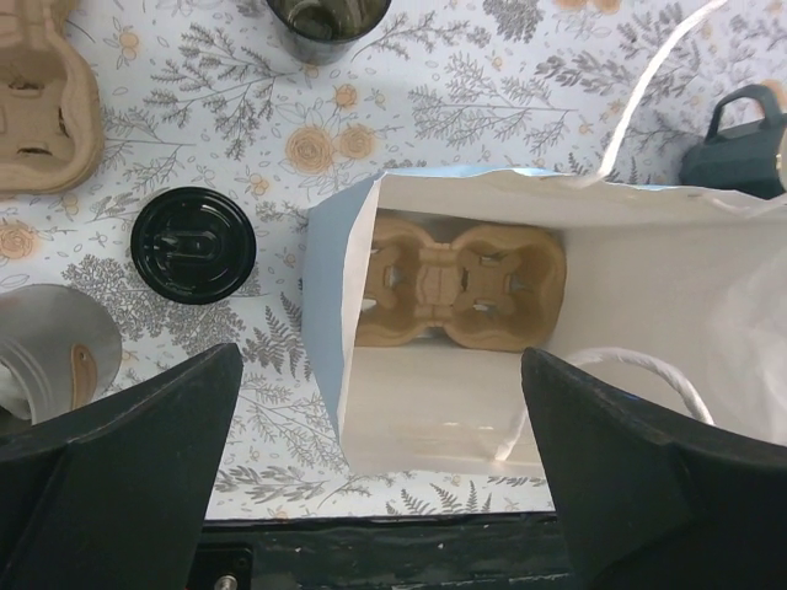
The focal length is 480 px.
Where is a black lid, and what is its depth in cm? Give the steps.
Location: (192, 239)
Opposite edges: (132, 245), (255, 245)
Span in the image = 255 − 132 = 123 px
True span ≈ 8.8 cm
Depth = focal length × true span / span in the image = 480 × 8.8 / 123 = 34.3 cm
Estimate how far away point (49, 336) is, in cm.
29.0
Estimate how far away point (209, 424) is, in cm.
12.4
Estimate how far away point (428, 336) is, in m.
0.434
